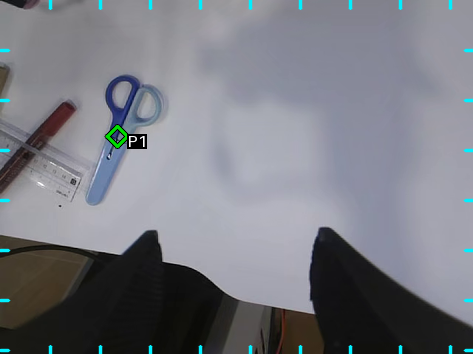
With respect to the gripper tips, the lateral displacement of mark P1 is 9.9 centimetres to the left.
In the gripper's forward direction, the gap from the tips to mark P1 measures 20.5 centimetres.
